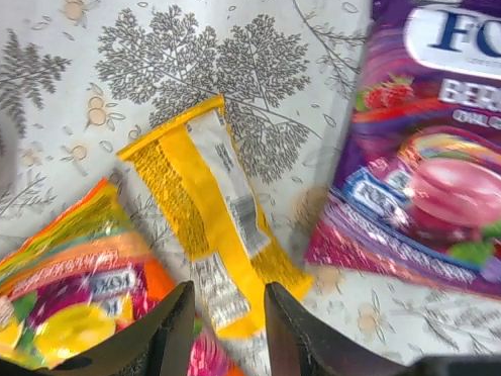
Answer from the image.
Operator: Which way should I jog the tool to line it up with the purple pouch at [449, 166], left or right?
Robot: right
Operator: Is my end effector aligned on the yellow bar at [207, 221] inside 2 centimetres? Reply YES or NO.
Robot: NO
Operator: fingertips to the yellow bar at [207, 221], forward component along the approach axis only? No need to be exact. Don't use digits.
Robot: six centimetres
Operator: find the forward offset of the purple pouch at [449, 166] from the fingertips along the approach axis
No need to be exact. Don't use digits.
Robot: seven centimetres
